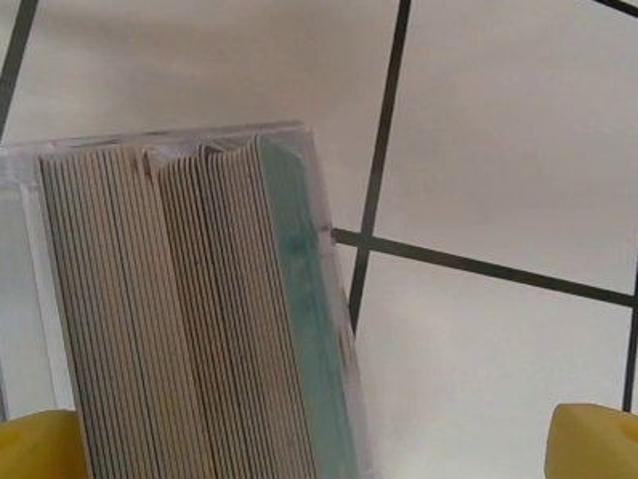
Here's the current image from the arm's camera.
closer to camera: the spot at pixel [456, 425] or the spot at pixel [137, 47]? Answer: In the comparison between the spot at pixel [456, 425] and the spot at pixel [137, 47], the closer to the camera is the spot at pixel [137, 47].
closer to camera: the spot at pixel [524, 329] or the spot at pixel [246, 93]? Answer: In the comparison between the spot at pixel [524, 329] and the spot at pixel [246, 93], the closer to the camera is the spot at pixel [246, 93].
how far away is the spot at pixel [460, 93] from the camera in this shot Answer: The spot at pixel [460, 93] appears at a camera distance of 19.3 cm.
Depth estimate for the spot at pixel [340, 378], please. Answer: By my estimate, the spot at pixel [340, 378] is 17.5 cm from the camera.
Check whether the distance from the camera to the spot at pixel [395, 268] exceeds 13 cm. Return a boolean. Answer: True
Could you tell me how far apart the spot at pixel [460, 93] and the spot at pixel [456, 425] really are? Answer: The spot at pixel [456, 425] lies at a distance from the spot at pixel [460, 93] of about 9.9 cm.
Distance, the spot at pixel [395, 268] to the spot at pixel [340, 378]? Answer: The spot at pixel [340, 378] lies at a distance from the spot at pixel [395, 268] of about 3.5 cm.
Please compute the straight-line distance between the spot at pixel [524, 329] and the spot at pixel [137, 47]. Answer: As the crow flies, the spot at pixel [524, 329] to the spot at pixel [137, 47] is 14.0 cm.
